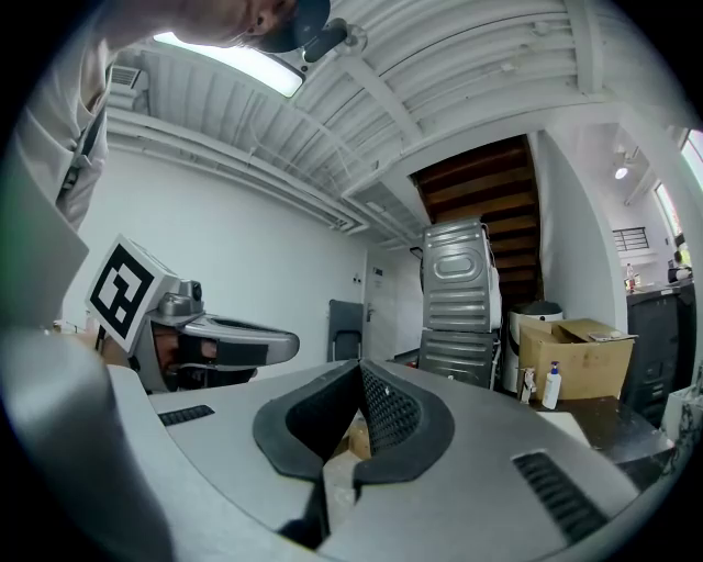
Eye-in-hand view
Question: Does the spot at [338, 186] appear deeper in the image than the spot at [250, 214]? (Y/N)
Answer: Y

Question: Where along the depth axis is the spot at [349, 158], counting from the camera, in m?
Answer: 1.60 m

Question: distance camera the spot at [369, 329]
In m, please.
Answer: 2.83 m

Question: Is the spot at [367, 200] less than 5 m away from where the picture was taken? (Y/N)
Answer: Y

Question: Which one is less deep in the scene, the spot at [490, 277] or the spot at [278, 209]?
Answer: the spot at [490, 277]

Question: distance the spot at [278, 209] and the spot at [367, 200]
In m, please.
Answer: 1.21 m

